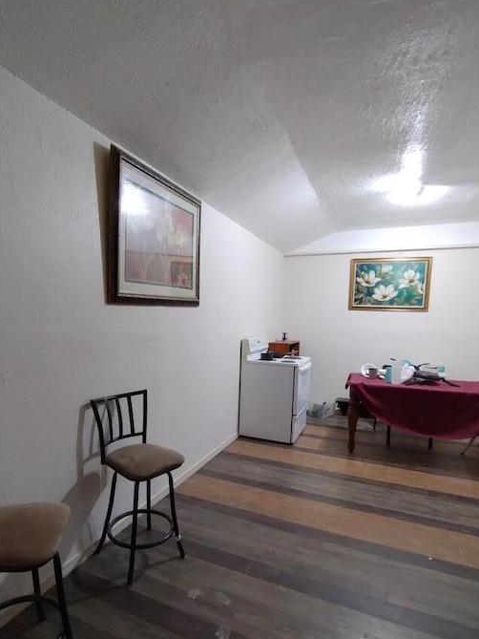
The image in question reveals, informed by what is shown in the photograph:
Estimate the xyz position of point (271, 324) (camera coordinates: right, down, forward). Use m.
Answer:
(0.43, 0.09, 4.88)

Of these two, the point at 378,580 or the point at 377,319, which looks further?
the point at 377,319

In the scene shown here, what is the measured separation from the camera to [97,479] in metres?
1.87

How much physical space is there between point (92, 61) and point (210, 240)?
5.48 feet

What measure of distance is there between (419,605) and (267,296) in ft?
11.5

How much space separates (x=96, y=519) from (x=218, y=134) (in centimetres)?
243

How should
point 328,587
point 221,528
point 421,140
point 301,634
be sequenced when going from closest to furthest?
point 301,634, point 328,587, point 221,528, point 421,140

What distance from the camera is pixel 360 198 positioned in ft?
12.3

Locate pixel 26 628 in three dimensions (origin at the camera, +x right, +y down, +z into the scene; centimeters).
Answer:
(-94, 136, 134)

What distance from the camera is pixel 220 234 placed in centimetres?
331

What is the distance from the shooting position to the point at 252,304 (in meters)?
4.15

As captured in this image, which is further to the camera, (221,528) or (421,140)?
(421,140)

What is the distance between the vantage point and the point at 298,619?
4.88 feet

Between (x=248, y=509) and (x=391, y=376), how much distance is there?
209 cm

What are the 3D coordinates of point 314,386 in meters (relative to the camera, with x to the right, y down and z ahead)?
(1.11, 1.03, 5.22)

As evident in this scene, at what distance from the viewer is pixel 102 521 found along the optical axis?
1.92 m

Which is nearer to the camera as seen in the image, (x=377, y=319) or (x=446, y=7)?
(x=446, y=7)

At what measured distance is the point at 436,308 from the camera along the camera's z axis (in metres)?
4.68

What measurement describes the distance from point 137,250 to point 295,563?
2.05m

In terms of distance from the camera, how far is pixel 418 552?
203 cm

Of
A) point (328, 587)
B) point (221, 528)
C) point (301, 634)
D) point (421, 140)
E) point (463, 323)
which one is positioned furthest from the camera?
point (463, 323)

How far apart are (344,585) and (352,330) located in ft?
12.0

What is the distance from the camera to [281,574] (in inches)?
69.4
